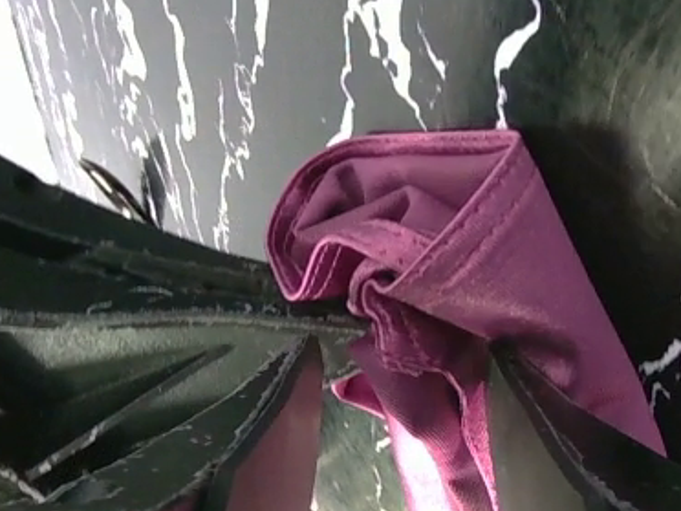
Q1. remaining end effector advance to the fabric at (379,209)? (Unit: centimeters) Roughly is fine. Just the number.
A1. 2

